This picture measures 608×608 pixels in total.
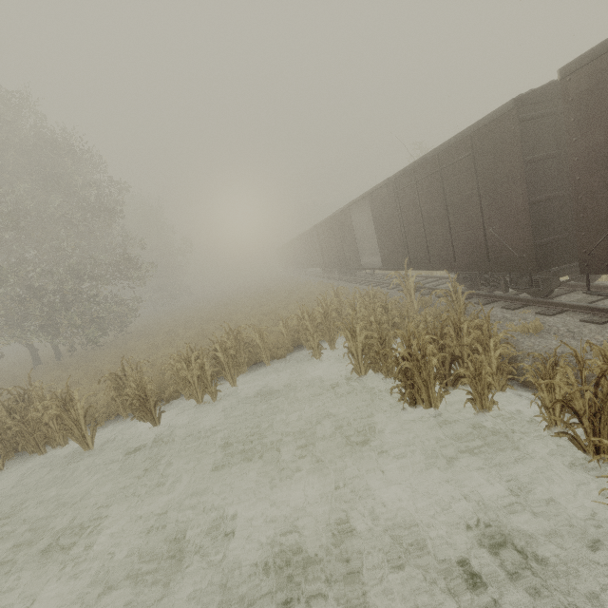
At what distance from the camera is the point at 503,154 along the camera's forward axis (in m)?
6.80

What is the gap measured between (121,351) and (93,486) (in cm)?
1387

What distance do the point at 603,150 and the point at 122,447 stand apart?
39.1 feet

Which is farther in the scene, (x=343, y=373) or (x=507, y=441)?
(x=343, y=373)

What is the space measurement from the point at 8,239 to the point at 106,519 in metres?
20.7

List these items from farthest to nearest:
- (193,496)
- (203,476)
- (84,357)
(84,357) > (203,476) > (193,496)

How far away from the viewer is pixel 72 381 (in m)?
13.2

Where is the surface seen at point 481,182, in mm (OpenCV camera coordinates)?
(4426, -3026, 7594)

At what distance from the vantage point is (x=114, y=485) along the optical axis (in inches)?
260

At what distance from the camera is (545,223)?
6730 millimetres

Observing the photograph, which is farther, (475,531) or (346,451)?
(346,451)

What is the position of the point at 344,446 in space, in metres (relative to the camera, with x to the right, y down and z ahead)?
(0.80, 2.85, 6.06)

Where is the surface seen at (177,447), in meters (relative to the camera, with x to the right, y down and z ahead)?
(-3.09, 3.50, 7.40)

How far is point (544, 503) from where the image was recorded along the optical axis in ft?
13.1

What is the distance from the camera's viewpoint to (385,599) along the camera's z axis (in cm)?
342

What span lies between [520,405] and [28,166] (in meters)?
25.5

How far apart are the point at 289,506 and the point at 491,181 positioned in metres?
8.18

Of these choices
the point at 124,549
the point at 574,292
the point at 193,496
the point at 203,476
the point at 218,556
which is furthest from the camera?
the point at 574,292

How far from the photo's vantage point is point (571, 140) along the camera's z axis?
5.42 metres

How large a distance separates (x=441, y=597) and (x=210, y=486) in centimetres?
423

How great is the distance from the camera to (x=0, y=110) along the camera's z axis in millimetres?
16781

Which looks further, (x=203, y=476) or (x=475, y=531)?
(x=203, y=476)

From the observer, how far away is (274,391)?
9000 millimetres
